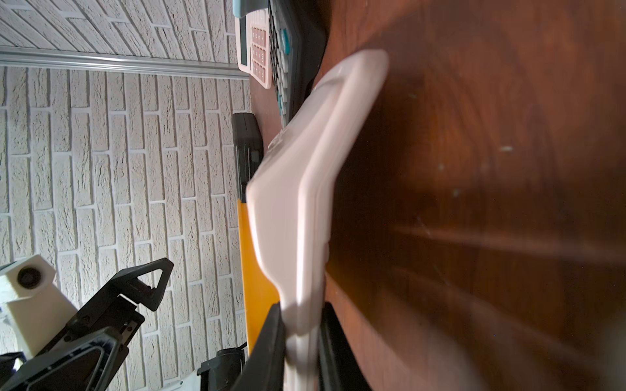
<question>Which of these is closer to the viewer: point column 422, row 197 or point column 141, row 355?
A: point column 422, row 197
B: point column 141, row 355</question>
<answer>A: point column 422, row 197</answer>
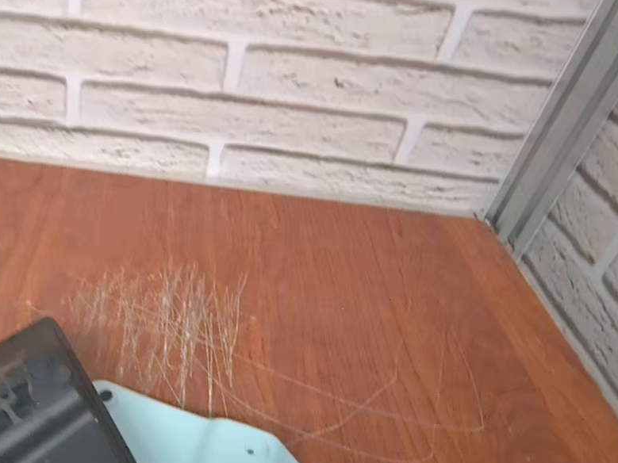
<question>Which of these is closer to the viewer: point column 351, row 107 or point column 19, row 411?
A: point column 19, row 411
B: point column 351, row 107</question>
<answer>A: point column 19, row 411</answer>
